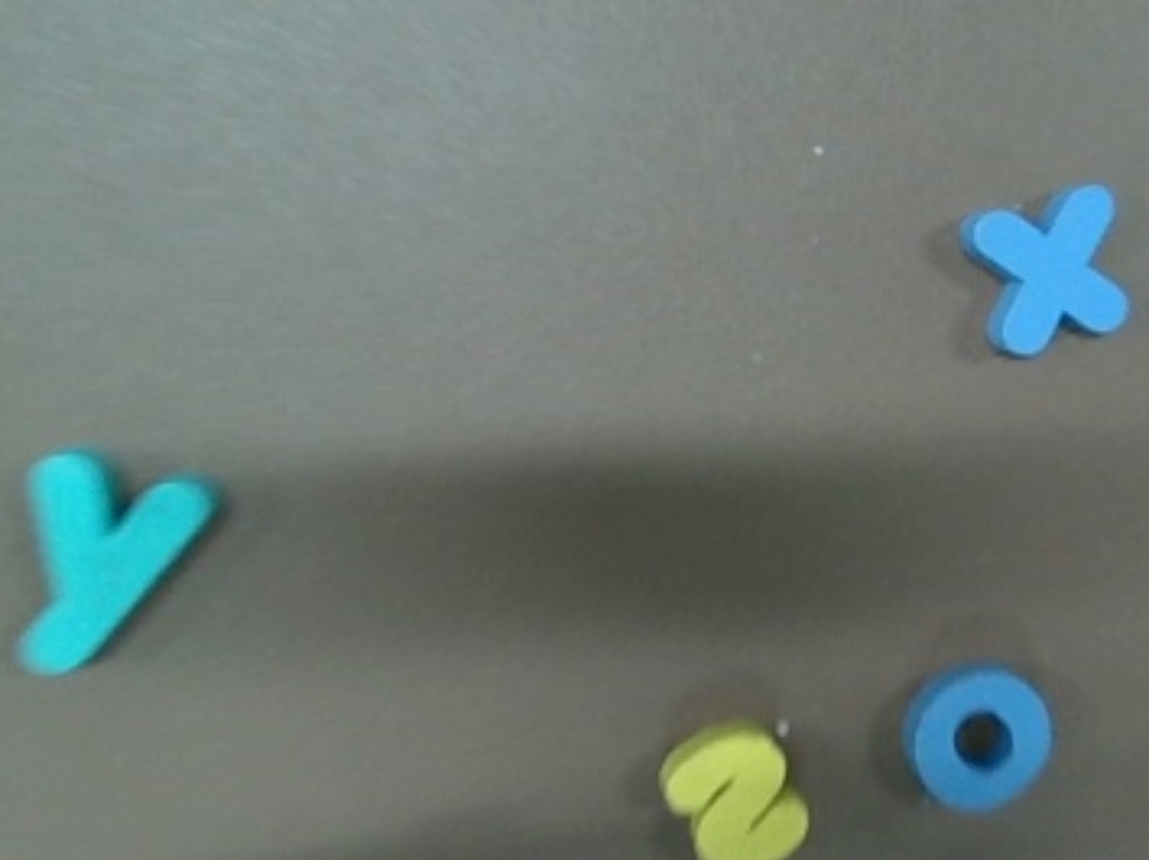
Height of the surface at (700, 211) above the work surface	0 millimeters
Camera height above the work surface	202 millimeters
